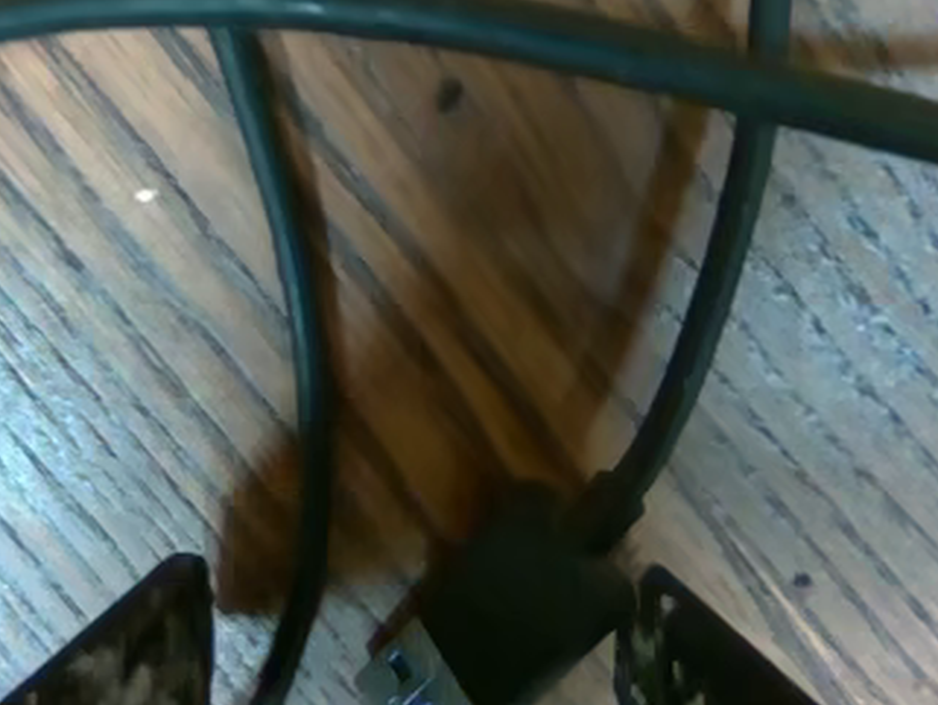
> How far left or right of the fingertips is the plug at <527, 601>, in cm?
right 1.1 cm
